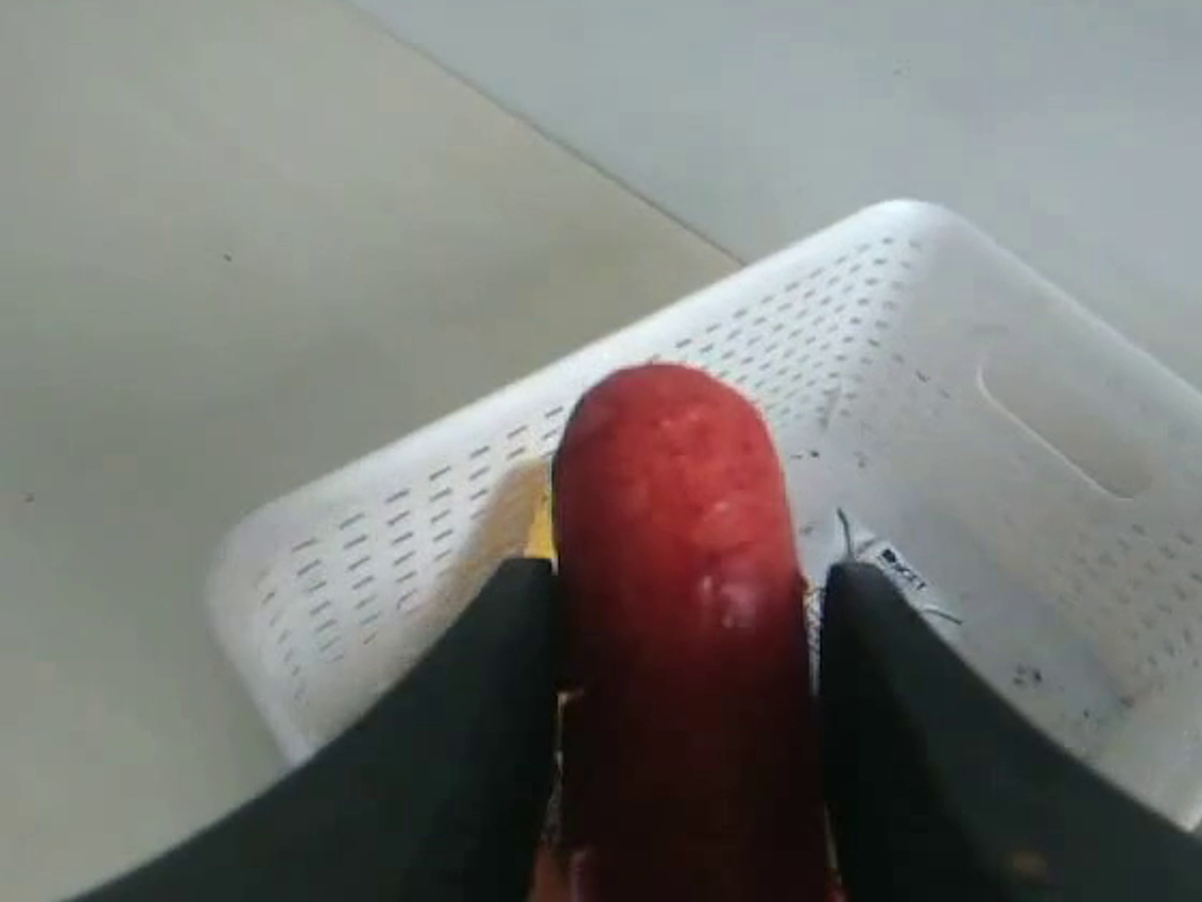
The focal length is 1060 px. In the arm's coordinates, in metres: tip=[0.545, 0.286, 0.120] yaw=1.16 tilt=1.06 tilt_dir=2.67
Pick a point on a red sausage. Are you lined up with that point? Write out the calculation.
Red sausage: pixel (685, 559)
Going straight down, the gripper lands at: (697, 640)
Gap right in the image ~ -0.004 m
Gap up in the image ~ -0.003 m
Image right, in the arm's axes = (cos(yaw), sin(yaw)) = (cos(1.16), sin(1.16)) = (0.399, 0.917)
Image up, in the arm's axes = (-sin(yaw), cos(yaw)) = (-0.917, 0.399)
Move = gap right * image right + gap up * image up = -0.004 * (0.399, 0.917) + (-0.003) * (-0.917, 0.399) = (0.001, -0.005) m
New position = tip + move = (0.545, 0.286) + (0.001, -0.005) = (0.546, 0.281) m
Distance to move = sqrt(0.001**2 + (-0.005)**2) = 0.005 m
Lined up (within 0.02 m)? 0.005 < 0.02, so yes
